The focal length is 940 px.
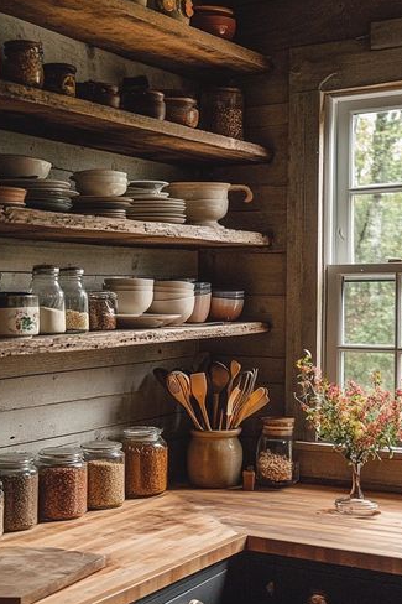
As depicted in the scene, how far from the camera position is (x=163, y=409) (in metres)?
3.55

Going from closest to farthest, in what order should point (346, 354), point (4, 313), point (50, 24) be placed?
point (4, 313) → point (50, 24) → point (346, 354)

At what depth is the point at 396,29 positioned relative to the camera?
3294 mm

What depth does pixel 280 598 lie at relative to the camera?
270 centimetres

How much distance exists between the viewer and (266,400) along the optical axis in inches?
134

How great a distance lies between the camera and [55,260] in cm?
302

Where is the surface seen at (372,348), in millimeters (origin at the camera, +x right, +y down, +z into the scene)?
(628, 169, 3414)

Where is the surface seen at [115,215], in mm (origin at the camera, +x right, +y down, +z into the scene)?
(-253, -254, 2802)

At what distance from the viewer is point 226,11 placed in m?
3.35

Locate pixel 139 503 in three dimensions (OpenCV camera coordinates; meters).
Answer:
(-0.20, 0.66, 3.08)

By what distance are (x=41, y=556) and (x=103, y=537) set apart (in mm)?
290

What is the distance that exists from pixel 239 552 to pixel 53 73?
147cm

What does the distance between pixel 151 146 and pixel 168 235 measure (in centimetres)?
41

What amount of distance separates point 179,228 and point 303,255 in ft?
2.18

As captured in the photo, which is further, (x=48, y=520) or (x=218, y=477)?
(x=218, y=477)

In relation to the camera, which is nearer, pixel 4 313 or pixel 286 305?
pixel 4 313

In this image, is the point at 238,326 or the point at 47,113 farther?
the point at 238,326

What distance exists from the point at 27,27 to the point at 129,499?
1539 mm

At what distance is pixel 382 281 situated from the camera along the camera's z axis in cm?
342

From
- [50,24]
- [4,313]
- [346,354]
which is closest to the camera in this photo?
[4,313]

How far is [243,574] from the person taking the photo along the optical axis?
9.01 feet

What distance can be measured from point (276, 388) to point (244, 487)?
436mm

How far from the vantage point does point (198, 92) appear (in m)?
3.76
